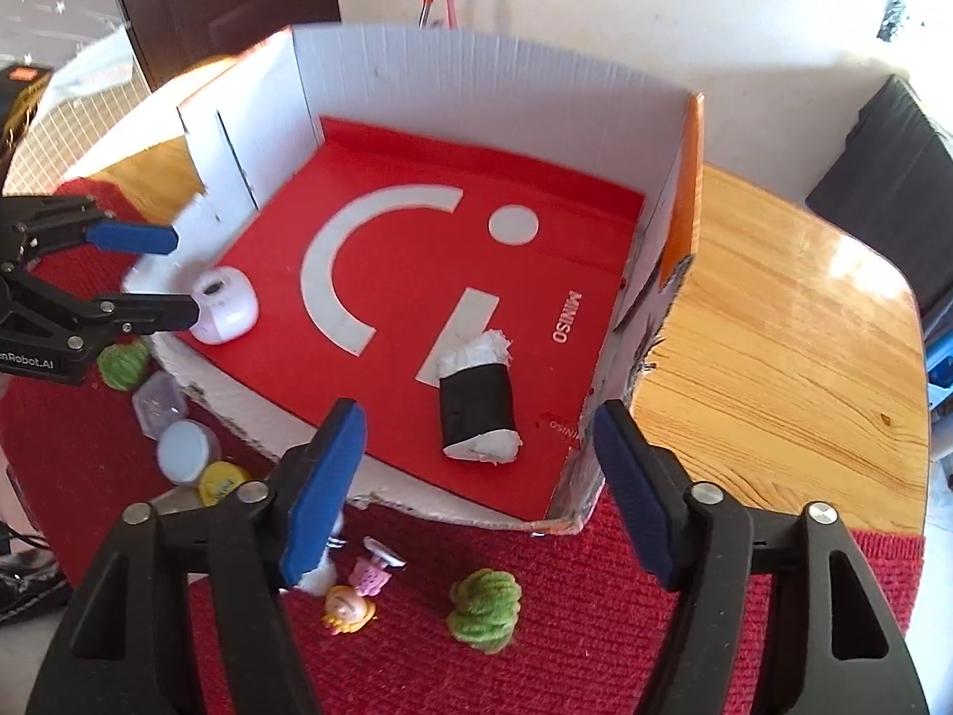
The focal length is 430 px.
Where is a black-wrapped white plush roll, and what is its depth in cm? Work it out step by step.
Position in the image: (478, 401)
Edge pixels: (438, 403), (512, 394)
Span in the image = √((512 − 438)² + (403 − 394)²) = 75 px
Actual span ≈ 3.5 cm
Depth = focal length × actual span / span in the image = 430 × 3.5 / 75 = 20.1 cm
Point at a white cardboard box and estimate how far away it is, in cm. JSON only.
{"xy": [480, 77], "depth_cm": 22.9}
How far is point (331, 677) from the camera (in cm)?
14.3
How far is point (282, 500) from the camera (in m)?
0.07
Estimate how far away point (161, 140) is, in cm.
37.7
